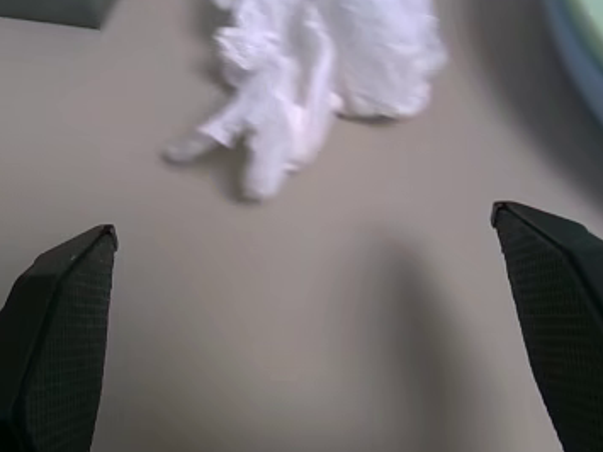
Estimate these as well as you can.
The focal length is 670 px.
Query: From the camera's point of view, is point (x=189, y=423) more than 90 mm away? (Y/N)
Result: Y
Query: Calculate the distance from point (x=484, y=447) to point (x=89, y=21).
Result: 160 mm
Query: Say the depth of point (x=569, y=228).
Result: 110 mm
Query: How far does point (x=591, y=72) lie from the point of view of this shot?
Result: 172 mm
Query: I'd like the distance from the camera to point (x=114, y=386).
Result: 142 mm
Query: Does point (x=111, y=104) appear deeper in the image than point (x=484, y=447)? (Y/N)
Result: Y
